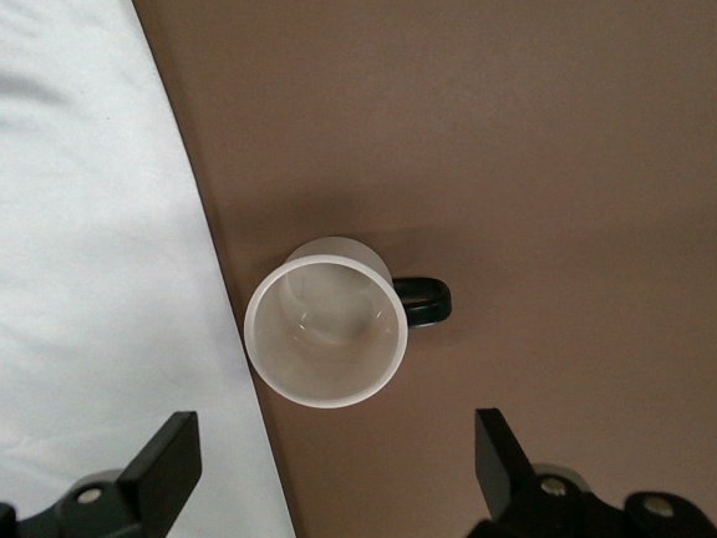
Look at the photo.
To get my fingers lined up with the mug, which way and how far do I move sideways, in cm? left 1.8 centimetres
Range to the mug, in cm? 37.2 centimetres
